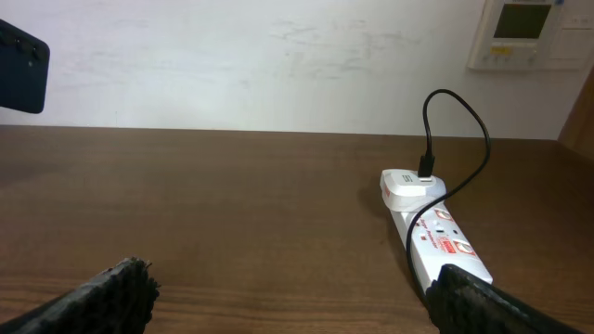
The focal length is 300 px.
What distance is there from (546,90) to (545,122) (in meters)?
0.073

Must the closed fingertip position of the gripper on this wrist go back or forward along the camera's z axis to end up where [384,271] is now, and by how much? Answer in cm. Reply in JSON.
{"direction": "forward", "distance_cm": 21.8}

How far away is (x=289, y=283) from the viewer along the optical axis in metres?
0.296

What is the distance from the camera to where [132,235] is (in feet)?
1.146

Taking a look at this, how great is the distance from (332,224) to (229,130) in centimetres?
34.4

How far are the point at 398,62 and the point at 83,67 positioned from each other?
23.46 inches

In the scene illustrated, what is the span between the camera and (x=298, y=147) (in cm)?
57.0

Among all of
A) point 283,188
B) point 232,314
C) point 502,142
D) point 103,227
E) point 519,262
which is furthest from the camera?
point 502,142

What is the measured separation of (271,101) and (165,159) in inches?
8.96

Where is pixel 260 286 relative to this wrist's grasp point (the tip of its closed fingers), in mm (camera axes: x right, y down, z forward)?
(-33, 82, 198)

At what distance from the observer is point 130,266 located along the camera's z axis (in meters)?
0.086

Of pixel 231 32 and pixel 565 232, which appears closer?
pixel 565 232

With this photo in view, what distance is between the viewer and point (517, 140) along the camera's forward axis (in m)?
0.631

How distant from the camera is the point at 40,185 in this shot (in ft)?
1.426

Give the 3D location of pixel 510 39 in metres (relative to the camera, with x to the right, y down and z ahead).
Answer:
(0.382, -0.224, 0.528)

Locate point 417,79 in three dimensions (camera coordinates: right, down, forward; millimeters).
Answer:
(238, -168, 580)

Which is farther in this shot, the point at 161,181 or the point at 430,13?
the point at 430,13

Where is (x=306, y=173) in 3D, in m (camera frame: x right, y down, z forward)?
(0.020, 0.013, 0.484)

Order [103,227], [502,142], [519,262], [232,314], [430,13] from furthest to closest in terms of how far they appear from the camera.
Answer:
[502,142]
[430,13]
[103,227]
[519,262]
[232,314]

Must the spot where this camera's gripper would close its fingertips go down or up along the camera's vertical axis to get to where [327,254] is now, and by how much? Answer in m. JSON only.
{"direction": "down", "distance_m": 0.063}

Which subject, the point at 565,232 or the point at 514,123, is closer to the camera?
the point at 565,232

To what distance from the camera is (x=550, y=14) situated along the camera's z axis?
1.671 feet

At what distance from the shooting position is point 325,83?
0.585 metres

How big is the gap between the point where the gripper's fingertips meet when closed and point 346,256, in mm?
251

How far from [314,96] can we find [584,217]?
45.3 centimetres

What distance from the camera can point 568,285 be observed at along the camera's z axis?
0.305 m

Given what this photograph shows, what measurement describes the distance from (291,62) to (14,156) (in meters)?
0.505
